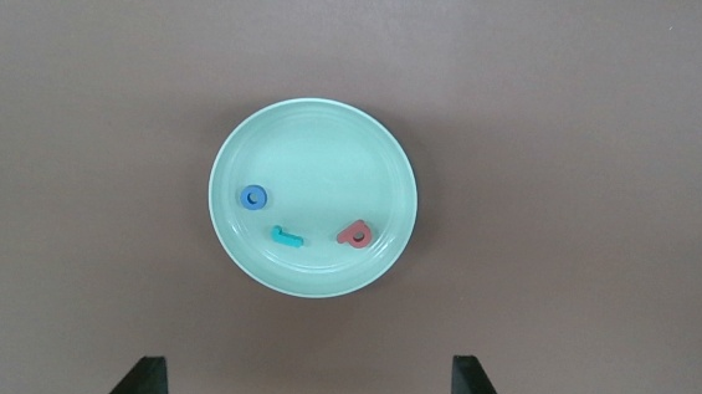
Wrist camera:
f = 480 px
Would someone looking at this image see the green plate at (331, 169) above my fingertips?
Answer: Yes.
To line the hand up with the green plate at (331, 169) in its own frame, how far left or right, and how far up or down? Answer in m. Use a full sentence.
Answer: The alignment correction needed for the green plate at (331, 169) in the gripper's frame is 0.001 m left and 0.050 m up.
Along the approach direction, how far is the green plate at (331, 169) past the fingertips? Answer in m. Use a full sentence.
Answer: The fingertips would draw even with the green plate at (331, 169) after a forward move of 0.310 m.
